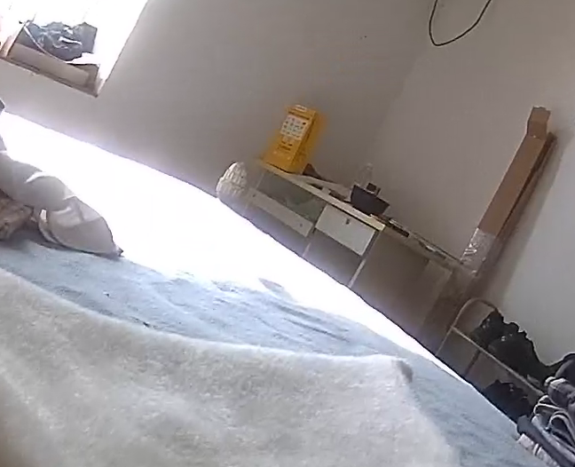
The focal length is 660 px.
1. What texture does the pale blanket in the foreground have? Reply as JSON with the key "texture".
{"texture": "fuzzy"}
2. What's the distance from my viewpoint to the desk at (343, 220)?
around 2.32 m
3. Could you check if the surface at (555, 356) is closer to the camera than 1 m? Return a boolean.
false
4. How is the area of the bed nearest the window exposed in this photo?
Overexposed, washed out white
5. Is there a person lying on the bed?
No, nobody is lying on the bed.
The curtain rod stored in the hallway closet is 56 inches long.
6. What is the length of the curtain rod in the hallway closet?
The curtain rod is 56 inches long.
